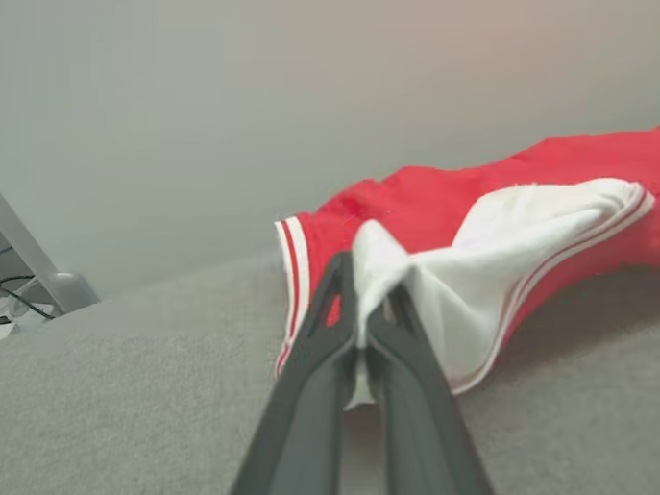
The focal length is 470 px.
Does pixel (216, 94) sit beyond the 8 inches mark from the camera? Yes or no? Yes
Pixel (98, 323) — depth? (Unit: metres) 0.337 metres
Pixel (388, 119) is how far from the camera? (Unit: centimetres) 53.6 centimetres
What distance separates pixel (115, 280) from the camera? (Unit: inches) 24.4 inches
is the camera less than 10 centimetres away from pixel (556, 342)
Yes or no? No
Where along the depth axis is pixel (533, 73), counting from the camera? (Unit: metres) 0.529 metres
